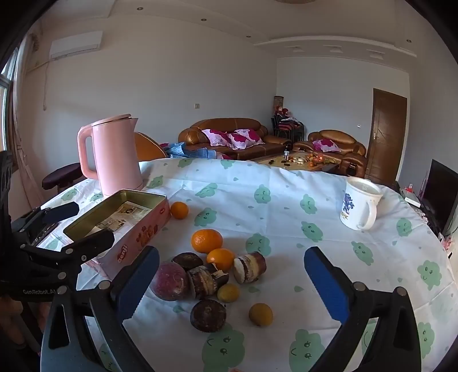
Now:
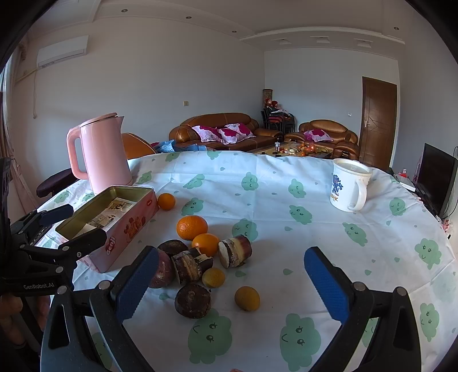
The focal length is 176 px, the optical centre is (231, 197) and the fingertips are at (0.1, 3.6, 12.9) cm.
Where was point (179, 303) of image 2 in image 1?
[195, 318]
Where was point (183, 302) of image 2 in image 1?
[199, 316]
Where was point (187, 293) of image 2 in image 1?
[203, 308]
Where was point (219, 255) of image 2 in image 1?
[234, 270]
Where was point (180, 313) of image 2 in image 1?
[195, 327]
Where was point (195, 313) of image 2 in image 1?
[211, 328]
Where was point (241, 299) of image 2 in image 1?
[255, 315]
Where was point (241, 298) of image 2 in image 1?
[255, 314]
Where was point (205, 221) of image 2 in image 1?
[220, 235]
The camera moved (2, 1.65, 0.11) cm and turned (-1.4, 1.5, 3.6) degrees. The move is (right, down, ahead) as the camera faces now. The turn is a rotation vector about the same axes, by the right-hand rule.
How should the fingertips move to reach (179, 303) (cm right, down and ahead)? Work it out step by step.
Match in image 1: (195, 318)
Lens distortion: too large to triangulate
Depth by eye ≈ 15.4 cm
Right of the camera ≈ -5.5 cm
Down from the camera ≈ 11.2 cm
From the fingertips = (right, down, depth) − fingertips = (-5.5, 11.2, 15.4) − (0.1, 3.6, 12.9) = (-5.6, 7.6, 2.5) cm
Between the fingers? no
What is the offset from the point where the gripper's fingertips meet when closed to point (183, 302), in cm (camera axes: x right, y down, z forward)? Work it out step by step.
Match in image 1: (199, 316)
Lens distortion: too large to triangulate
Depth by eye ≈ 15.5 cm
Right of the camera ≈ -5.0 cm
Down from the camera ≈ 11.0 cm
From the fingertips = (right, down, depth) − fingertips = (-5.0, 11.0, 15.5) − (0.1, 3.6, 12.9) = (-5.1, 7.4, 2.6) cm
Between the fingers? no
